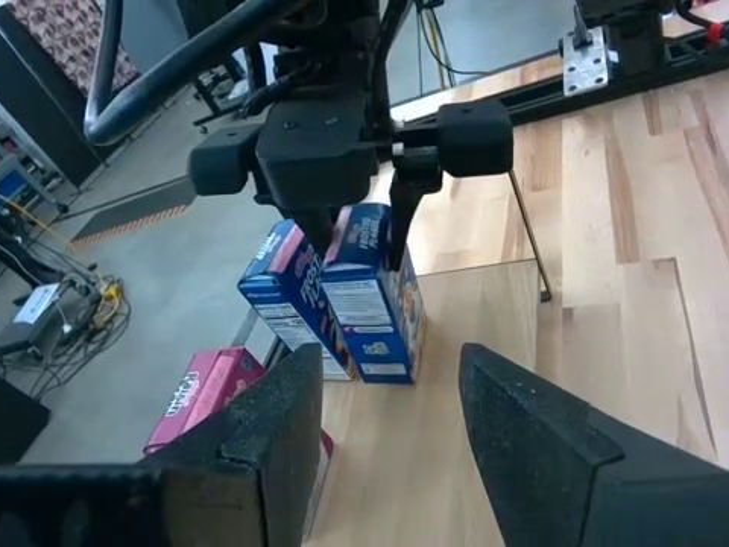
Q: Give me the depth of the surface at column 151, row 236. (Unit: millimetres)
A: 3430 millimetres.
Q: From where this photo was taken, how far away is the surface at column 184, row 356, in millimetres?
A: 2225 millimetres.
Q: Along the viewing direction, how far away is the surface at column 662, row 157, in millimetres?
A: 501 millimetres.
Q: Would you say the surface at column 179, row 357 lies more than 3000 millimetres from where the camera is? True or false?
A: False.
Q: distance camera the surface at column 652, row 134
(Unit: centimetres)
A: 53.2 centimetres.
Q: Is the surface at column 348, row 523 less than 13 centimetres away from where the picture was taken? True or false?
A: False.
